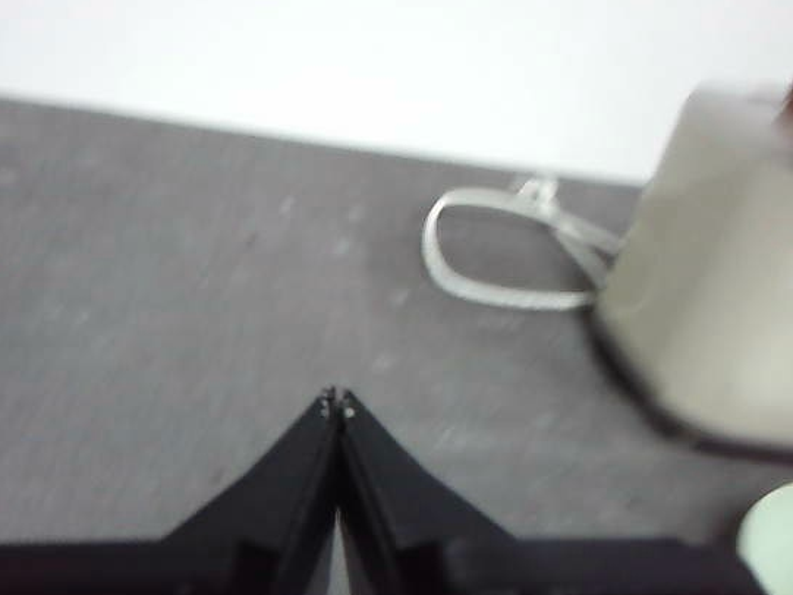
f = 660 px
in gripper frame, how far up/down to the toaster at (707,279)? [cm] down by 5.9
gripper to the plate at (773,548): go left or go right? right
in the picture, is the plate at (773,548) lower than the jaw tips yes
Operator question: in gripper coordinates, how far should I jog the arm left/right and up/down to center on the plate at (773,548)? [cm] right by 22.0, then down by 17.3
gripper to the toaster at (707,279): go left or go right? right
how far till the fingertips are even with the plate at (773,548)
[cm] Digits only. 15.1
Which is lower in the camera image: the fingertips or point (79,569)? point (79,569)
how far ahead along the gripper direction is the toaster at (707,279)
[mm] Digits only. 233
